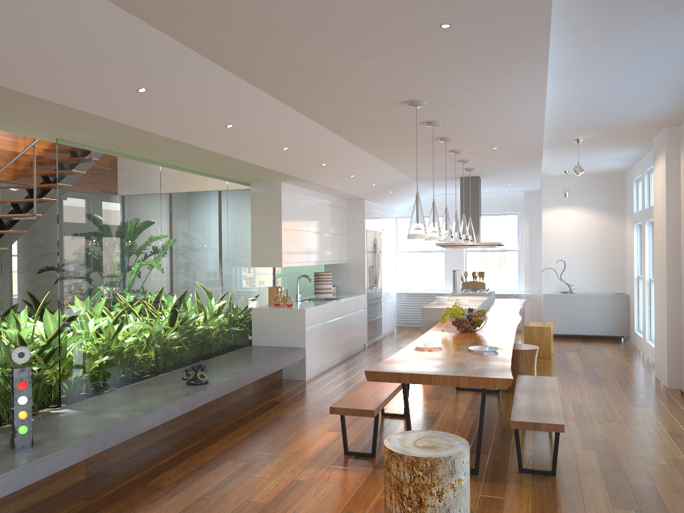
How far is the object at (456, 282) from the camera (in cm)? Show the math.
Endpoints: (456, 269), (456, 295)
Real size ≈ 36.1 cm
Apparent size = 295 - 269 = 26 px
Focal length ≈ 590 px
Distance = focal length · real size / apparent size = 590 · 36.1 / 26 = 819.2 cm
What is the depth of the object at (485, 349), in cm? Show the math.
Endpoints: (468, 348), (497, 350)
Real size ≈ 22.0 cm
Apparent size = √((497 - 468)² + (350 - 348)²) = 29 px
Distance = focal length · real size / apparent size = 590 · 22.0 / 29 = 447.6 cm
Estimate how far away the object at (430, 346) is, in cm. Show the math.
Endpoints: (415, 346), (442, 347)
Real size ≈ 20.9 cm
Apparent size = √((442 - 415)² + (347 - 346)²) = 27 px
Distance = focal length · real size / apparent size = 590 · 20.9 / 27 = 456.7 cm
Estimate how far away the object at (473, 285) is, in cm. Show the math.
Endpoints: (461, 285), (485, 285)
Real size ≈ 36.8 cm
Apparent size = 485 - 461 = 24 px
Distance = focal length · real size / apparent size = 590 · 36.8 / 24 = 904.7 cm
